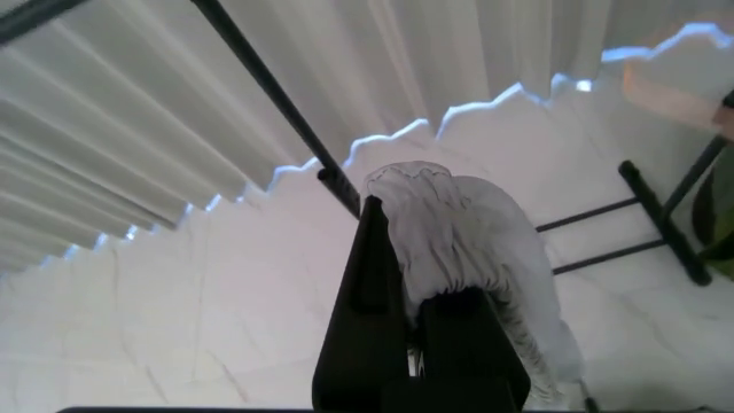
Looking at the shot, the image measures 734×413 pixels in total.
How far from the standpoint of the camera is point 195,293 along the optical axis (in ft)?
5.15

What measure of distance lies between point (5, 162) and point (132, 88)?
645 millimetres

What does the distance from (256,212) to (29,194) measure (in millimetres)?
907

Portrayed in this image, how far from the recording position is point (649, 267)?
104.0 cm

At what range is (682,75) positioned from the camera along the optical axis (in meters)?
1.26

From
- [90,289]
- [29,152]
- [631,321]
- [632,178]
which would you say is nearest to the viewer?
[631,321]

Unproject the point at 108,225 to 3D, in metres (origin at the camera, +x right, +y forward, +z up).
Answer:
(-1.248, 1.771, -0.086)

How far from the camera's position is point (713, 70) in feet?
4.02

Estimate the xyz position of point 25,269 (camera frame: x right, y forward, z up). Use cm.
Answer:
(-189.9, 203.3, -34.2)

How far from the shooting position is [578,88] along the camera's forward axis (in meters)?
1.37

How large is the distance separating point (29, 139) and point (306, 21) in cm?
106.8

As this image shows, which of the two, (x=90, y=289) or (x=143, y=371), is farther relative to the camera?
(x=90, y=289)

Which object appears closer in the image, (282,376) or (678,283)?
(678,283)

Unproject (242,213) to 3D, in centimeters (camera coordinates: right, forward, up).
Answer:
(-56.2, 168.1, -2.9)

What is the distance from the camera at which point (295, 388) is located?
1239 millimetres

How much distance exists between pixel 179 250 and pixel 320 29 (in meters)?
1.20

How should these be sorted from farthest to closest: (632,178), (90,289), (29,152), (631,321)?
1. (90,289)
2. (29,152)
3. (632,178)
4. (631,321)

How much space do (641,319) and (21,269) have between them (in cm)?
283.6

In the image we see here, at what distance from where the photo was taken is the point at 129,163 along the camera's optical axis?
1.45 metres

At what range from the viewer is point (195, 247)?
1.69m

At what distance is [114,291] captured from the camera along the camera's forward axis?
1.73m

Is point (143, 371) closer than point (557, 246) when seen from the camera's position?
No

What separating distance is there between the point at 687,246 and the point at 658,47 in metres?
0.76
